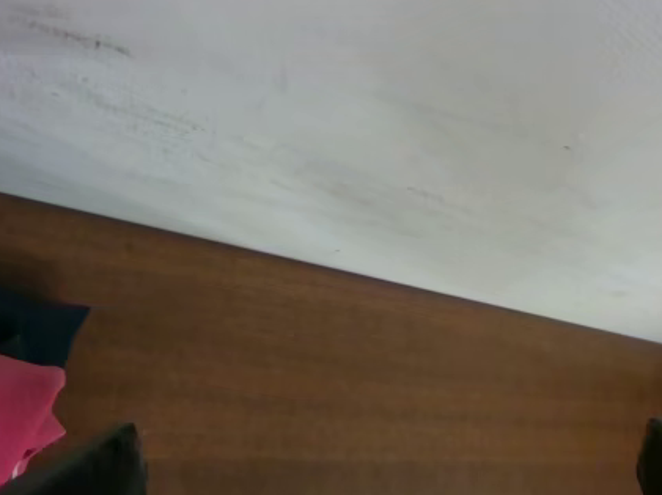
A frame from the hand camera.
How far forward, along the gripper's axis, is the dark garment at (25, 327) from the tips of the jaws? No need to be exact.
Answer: 155 mm
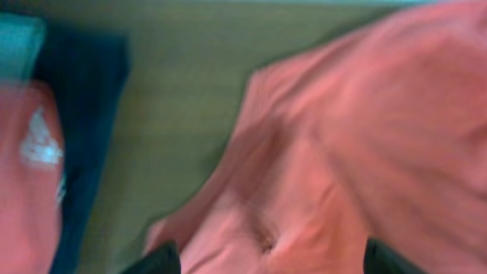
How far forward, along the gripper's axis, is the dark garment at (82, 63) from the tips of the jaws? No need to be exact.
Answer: 158 mm
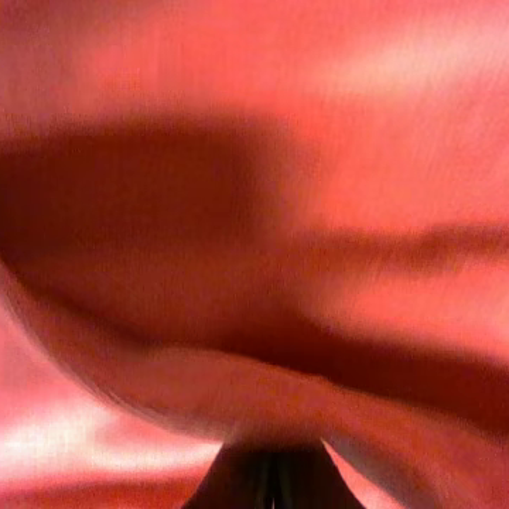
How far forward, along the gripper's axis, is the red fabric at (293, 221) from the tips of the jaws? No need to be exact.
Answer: 22 mm
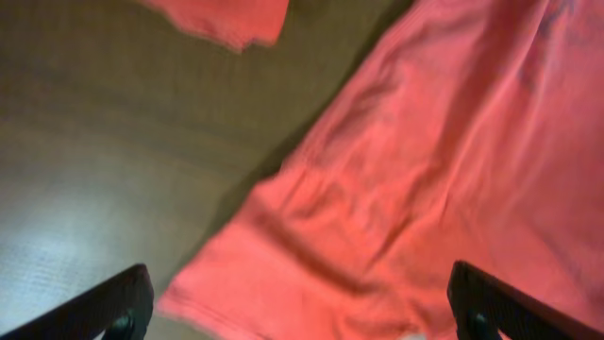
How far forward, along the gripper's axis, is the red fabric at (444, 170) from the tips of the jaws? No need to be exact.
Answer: 169 mm
